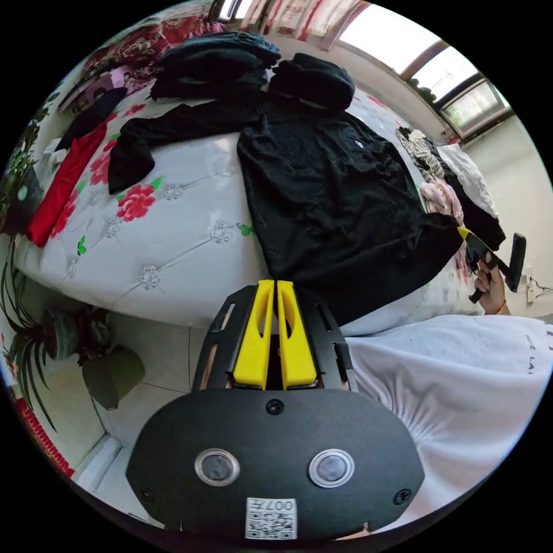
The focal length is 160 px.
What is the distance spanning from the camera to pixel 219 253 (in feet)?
0.78

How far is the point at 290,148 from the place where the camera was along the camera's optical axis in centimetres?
31.3

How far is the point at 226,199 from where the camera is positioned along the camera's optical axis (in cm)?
25.9

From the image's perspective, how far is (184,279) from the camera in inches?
8.64

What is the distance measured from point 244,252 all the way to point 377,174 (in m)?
0.47

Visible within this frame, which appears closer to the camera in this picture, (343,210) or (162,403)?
(343,210)

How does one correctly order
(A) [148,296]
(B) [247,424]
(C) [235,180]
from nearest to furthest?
(B) [247,424]
(A) [148,296]
(C) [235,180]

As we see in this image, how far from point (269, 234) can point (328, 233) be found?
0.373 ft

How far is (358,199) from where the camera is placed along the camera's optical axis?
0.33 m

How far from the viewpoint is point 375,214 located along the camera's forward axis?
0.34 metres

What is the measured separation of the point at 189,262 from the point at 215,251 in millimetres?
43

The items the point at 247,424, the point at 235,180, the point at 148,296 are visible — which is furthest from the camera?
the point at 235,180

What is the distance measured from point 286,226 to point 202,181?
18.4 cm

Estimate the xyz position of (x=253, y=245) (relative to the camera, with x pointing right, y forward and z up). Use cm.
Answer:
(-4.0, 25.7, 5.9)

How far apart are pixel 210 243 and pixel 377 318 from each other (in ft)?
1.16

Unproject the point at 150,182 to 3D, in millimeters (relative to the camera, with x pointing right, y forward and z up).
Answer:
(-254, 223, 196)

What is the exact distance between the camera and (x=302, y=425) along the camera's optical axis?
0.134 ft

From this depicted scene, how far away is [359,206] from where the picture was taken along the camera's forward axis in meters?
0.33

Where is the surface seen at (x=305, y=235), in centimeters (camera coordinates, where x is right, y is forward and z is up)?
(4.9, 28.1, 8.3)

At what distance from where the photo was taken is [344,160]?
1.148ft

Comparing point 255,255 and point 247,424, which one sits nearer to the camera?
point 247,424

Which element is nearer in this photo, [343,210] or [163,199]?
[163,199]

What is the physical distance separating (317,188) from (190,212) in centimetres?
25.7
